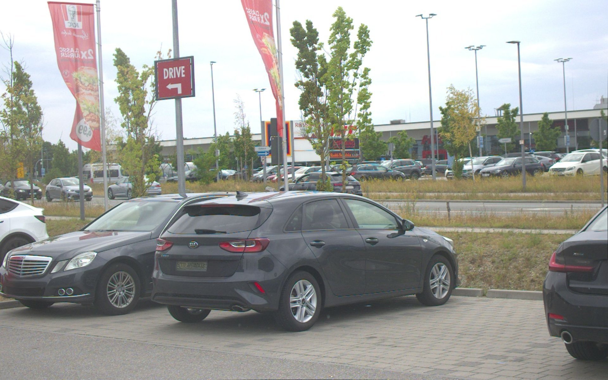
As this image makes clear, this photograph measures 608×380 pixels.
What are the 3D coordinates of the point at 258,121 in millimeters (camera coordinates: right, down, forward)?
(-3087, -4586, 76842)

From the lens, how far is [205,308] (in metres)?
11.2

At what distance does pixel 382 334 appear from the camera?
1118 centimetres

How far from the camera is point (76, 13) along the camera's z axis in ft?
94.6

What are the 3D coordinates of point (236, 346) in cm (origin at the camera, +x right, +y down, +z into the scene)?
(-65, 156, 1063)

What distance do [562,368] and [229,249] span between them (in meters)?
3.82

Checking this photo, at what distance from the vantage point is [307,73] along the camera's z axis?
34.2 metres

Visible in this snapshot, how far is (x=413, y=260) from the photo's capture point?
41.4 feet

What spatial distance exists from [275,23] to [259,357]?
48.0 ft

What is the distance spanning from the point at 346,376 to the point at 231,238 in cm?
281

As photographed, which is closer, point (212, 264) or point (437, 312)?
point (212, 264)

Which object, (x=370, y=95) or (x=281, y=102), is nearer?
(x=370, y=95)

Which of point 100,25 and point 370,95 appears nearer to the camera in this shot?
point 370,95

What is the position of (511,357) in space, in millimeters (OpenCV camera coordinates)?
(1829, 1487, 9476)

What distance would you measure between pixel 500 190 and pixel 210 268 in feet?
142

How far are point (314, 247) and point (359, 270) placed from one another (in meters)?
0.79

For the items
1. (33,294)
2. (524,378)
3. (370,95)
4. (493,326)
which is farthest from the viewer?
(370,95)

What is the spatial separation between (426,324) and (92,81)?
1890 centimetres

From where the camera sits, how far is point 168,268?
37.9 feet

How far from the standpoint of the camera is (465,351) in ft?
32.1

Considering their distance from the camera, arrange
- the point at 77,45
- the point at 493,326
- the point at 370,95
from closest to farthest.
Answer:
1. the point at 493,326
2. the point at 370,95
3. the point at 77,45

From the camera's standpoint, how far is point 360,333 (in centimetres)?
1122

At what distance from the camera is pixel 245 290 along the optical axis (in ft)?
35.9
